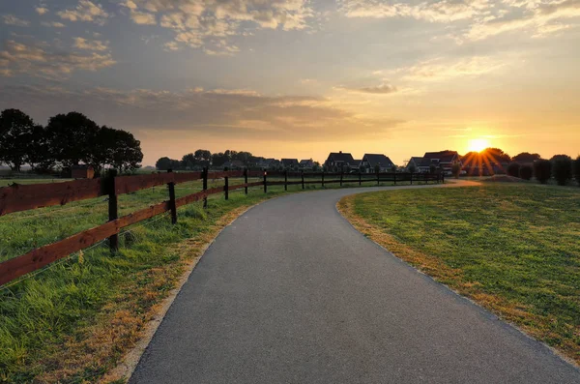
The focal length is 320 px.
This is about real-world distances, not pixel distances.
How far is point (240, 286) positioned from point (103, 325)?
1.84 meters

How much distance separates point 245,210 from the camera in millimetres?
13430

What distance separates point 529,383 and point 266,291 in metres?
3.09

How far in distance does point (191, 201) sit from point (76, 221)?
471 centimetres

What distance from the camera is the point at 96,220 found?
38.1 ft

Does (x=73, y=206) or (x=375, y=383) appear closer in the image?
(x=375, y=383)

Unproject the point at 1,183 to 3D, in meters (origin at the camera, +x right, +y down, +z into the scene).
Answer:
(-37.92, -1.14, 42.16)

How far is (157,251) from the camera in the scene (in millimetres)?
6777

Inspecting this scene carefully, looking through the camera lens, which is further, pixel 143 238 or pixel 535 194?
pixel 535 194

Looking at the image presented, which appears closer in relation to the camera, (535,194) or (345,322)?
(345,322)

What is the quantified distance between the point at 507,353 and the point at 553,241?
705cm

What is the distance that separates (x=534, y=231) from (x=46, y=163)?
8498cm

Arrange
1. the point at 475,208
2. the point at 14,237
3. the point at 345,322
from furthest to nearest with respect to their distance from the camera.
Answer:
the point at 475,208
the point at 14,237
the point at 345,322

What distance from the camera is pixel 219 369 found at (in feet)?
9.33

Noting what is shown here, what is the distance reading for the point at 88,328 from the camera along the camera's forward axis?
3604 mm

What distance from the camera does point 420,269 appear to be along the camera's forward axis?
5875mm

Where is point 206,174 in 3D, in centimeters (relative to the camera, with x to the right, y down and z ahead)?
(-339, -71, 1302)

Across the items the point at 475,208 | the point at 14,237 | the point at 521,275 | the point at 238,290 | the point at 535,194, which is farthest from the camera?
the point at 535,194

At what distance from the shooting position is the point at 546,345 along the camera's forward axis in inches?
132

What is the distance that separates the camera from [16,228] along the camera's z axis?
10.3 meters

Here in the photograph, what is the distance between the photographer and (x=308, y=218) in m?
11.4

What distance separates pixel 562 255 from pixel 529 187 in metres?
31.1

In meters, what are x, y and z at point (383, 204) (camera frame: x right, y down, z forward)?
(4.73, 0.64, 16.25)
